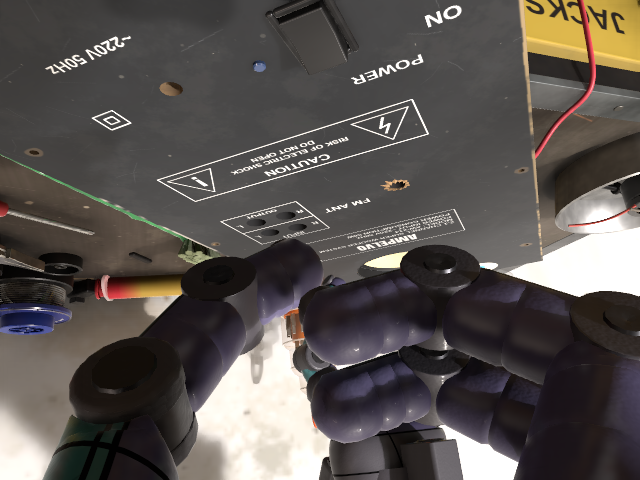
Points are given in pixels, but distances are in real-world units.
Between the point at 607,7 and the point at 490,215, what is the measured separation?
0.181m

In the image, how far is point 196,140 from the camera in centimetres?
16.0

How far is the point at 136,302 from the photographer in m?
0.443

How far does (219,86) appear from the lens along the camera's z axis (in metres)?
0.136

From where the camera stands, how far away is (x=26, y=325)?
1.122 ft

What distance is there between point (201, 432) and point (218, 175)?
1.007ft

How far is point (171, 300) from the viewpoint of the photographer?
1.486 ft

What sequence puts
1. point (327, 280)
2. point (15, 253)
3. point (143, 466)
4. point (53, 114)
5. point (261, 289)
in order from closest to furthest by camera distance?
point (143, 466) → point (261, 289) → point (53, 114) → point (327, 280) → point (15, 253)

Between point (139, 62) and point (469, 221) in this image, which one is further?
point (469, 221)

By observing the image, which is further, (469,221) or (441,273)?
(469,221)

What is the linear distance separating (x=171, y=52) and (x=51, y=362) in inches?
14.26

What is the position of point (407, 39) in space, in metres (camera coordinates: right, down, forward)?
(0.021, -0.049, 0.126)

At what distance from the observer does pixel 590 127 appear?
0.246 metres

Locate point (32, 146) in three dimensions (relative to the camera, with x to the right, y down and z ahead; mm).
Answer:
(-86, -28, 155)

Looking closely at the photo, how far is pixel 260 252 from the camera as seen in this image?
9.0 centimetres

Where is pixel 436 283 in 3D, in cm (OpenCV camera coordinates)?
(1.5, 0.6, 6.6)

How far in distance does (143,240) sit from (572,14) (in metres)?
0.295

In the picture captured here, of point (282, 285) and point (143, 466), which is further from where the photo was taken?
point (282, 285)

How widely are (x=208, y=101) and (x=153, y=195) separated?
6.4cm

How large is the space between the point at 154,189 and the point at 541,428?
16.5cm

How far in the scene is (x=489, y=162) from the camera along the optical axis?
19.3 cm

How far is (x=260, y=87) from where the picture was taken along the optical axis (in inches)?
5.45

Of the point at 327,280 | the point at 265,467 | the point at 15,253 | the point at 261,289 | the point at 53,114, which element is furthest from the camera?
the point at 265,467
